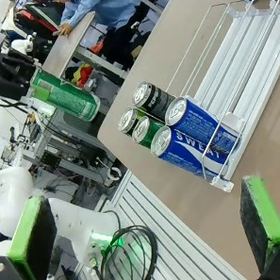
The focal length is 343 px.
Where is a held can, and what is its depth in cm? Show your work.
Location: (61, 95)
Endpoints: (58, 108), (70, 83)
Apparent size = √((70 − 58)² + (108 − 83)²) = 28 px
Real size ≈ 5.0 cm
Distance = focal length × real size / apparent size = 343 × 5.0 / 28 = 61.2 cm
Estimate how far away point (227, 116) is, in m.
0.617
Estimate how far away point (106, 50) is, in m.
2.955
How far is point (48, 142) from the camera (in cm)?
279.0
